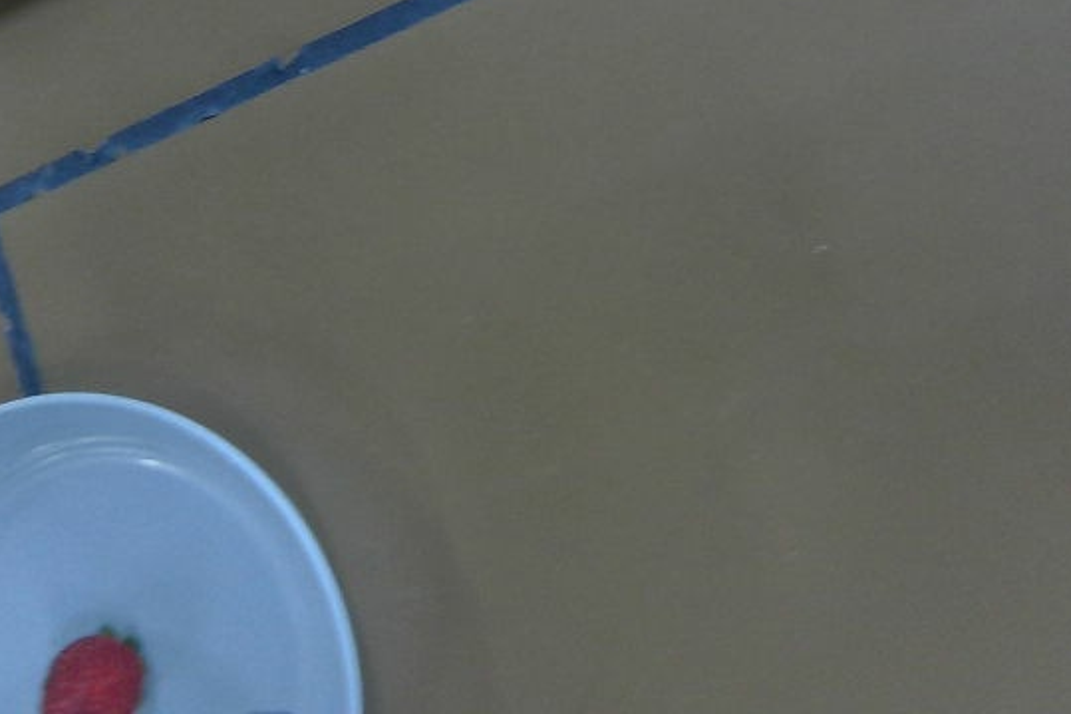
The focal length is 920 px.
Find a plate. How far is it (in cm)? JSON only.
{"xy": [62, 516], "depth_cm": 32.7}
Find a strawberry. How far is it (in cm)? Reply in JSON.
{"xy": [98, 673], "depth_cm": 30.5}
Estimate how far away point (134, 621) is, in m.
0.32
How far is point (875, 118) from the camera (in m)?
0.28
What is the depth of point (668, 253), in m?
0.29
